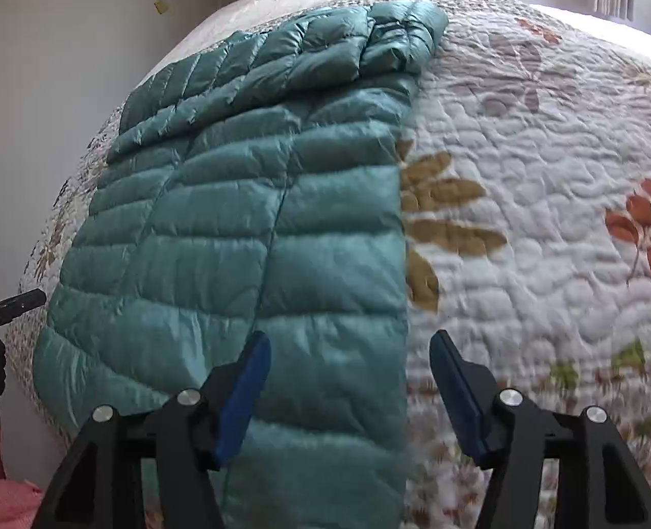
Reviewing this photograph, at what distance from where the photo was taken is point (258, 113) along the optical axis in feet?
0.81

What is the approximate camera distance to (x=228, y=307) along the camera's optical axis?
174 mm

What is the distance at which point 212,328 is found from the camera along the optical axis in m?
0.17

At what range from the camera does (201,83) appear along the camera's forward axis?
0.29m

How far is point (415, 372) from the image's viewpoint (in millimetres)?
140

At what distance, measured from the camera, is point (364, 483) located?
10.8 cm

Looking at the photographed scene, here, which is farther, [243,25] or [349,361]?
[243,25]

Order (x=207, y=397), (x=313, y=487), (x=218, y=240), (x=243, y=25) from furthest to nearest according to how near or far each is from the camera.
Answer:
(x=243, y=25) > (x=218, y=240) > (x=313, y=487) > (x=207, y=397)

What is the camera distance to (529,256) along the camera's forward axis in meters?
0.14

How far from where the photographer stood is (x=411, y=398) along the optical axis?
0.442ft

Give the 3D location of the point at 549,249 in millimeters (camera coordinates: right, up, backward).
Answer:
(124, 8, -141)

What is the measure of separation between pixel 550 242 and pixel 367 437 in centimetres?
14.2

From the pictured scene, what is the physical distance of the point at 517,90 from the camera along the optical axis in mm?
197

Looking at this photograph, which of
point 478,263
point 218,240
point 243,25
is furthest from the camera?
point 243,25

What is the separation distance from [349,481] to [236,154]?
236 mm

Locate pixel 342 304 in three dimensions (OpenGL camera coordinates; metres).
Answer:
(0.008, -0.019, -0.150)

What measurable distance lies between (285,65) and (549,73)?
25.1cm

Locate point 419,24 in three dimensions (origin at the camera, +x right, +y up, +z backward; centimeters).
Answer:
(8.3, 22.8, -22.0)

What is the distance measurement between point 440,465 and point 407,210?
0.14m

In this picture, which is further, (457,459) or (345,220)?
(345,220)

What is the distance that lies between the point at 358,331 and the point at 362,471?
0.211ft

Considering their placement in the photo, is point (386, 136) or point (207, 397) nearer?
point (207, 397)

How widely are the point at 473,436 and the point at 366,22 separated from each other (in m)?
0.32
